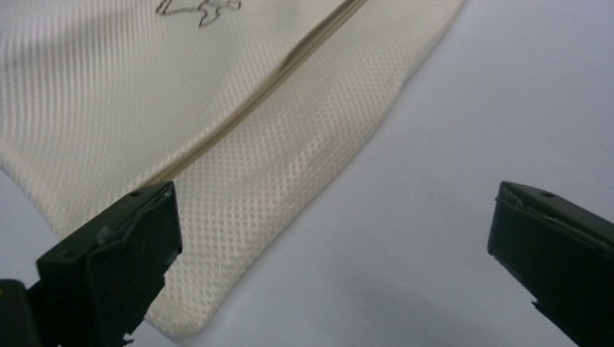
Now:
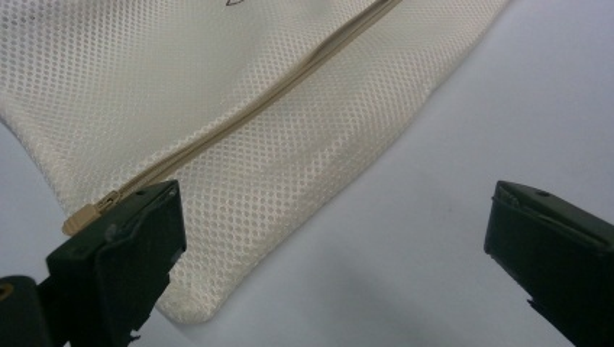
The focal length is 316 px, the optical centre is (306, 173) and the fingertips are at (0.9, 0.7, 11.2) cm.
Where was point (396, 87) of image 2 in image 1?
[366, 83]
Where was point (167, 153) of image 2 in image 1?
[150, 175]
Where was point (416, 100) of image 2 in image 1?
[388, 93]
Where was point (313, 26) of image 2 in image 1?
[282, 35]
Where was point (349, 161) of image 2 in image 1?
[326, 160]
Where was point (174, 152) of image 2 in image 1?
[156, 173]
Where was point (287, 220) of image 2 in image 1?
[270, 225]
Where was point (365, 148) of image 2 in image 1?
[341, 146]
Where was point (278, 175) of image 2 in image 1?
[258, 183]
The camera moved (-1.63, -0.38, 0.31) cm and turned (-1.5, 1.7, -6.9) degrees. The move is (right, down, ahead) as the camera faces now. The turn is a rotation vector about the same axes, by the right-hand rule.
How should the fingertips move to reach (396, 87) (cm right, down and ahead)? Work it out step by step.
In image 1: (366, 83)
Lens distortion: small
Corrected for the turn = (366, 83) rotated by (1.5, -1.7, 6.9) degrees = (368, 82)
Parallax in x = 368 - 396 = -28 px
Pixels from centre = 368 - 306 = 62 px
Depth = (focal length × move right - pixels from centre × move ahead) / parallax = (316 × (-1.63) - 62 × 0.31) / (-28) = (-515.08 - 19.22) / (-28) = -534.3 / (-28) = 19.1 cm
Right of the camera = (x - centre x) × depth / focal length = (396 - 306) × 19.1 / 316 = 5.4 cm
Down from the camera = (y - centre y) × depth / focal length = (87 - 173) × 19.1 / 316 = -5.2 cm
From the fingertips = (right, down, depth) - fingertips = (5.4, -5.2, 19.1) - (0.9, 0.7, 11.2) = (4.5, -5.9, 7.9) cm
Between the fingers? no
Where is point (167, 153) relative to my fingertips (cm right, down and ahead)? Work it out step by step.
In image 1: (150, 175)
Lens distortion: small
Corrected for the turn = (150, 175) rotated by (1.5, -1.7, 6.9) degrees = (139, 147)
Parallax in x = 139 - 167 = -28 px
Pixels from centre = 139 - 306 = -167 px
Depth = (focal length × move right - pixels from centre × move ahead) / parallax = (316 × (-1.63) - (-167) × 0.31) / (-28) = (-515.08 - (-51.77)) / (-28) = -463.31 / (-28) = 16.5 cm
Right of the camera = (x - centre x) × depth / focal length = (167 - 306) × 16.5 / 316 = -7.3 cm
Down from the camera = (y - centre y) × depth / focal length = (153 - 173) × 16.5 / 316 = -1.0 cm
From the fingertips = (right, down, depth) - fingertips = (-7.3, -1.0, 16.5) - (0.9, 0.7, 11.2) = (-8.2, -1.7, 5.3) cm
Between the fingers? no
